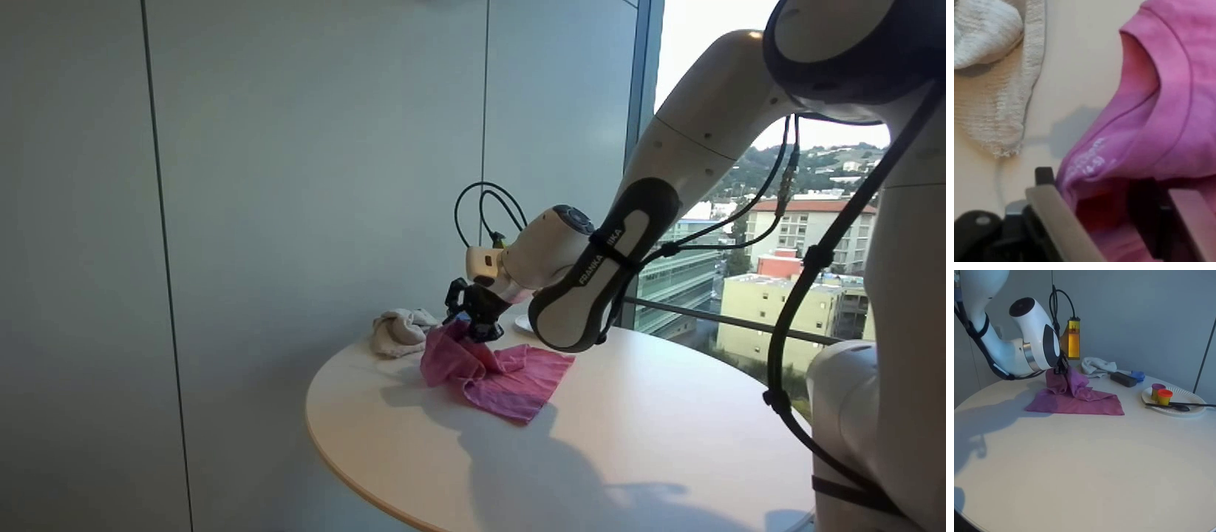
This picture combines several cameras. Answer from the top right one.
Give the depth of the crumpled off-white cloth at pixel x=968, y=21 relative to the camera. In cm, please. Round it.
Maybe 30 cm.

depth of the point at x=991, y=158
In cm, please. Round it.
34 cm.

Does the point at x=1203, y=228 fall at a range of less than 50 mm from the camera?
No

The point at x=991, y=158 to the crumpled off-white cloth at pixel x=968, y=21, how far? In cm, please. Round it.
Best guess: 12 cm.

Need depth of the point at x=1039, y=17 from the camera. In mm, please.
Close to 298 mm.

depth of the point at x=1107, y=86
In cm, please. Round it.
27 cm.

